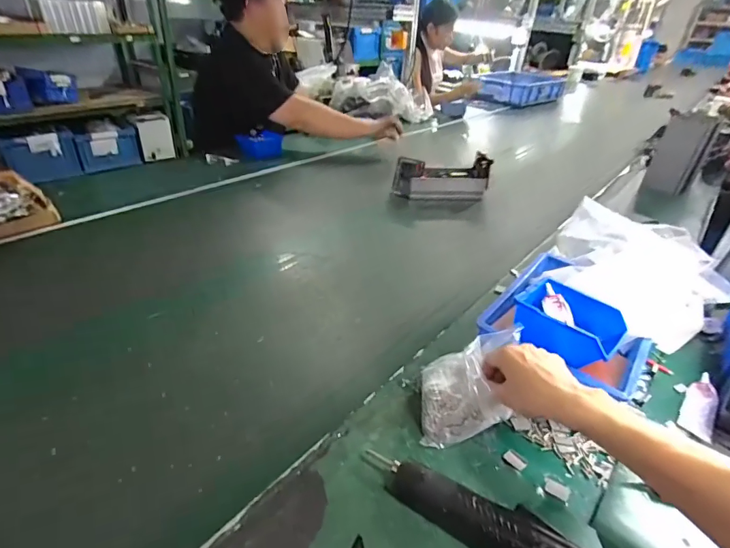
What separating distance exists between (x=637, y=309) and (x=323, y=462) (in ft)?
1.901

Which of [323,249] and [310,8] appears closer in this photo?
[323,249]

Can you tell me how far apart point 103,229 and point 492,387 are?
94.1cm

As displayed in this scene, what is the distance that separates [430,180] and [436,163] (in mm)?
1282

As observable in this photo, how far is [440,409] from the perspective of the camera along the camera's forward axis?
517 mm

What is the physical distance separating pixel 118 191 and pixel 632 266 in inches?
46.58

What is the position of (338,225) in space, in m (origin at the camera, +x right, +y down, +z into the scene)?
(-0.084, -0.152, 1.313)

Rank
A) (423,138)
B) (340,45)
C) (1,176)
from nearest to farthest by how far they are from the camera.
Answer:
1. (1,176)
2. (340,45)
3. (423,138)

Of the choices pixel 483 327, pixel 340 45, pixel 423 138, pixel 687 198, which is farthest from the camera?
pixel 423 138

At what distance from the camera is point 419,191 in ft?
3.923

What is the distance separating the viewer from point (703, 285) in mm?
664

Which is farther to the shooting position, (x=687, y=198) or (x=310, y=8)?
(x=310, y=8)

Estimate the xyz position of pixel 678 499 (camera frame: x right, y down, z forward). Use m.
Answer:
(0.262, 0.188, 0.353)

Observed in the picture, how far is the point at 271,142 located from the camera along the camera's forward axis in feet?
4.573

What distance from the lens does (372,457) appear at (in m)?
0.488

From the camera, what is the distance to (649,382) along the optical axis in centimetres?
63.3

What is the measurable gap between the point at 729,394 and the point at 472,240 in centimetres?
74.0

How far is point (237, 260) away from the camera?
1.261 m

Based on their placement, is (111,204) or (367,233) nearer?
(111,204)

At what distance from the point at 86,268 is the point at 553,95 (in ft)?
8.207

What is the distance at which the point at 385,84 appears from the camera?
182.8cm

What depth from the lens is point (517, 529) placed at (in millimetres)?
400

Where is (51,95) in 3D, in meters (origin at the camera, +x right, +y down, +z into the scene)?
(-1.697, -0.964, 2.245)
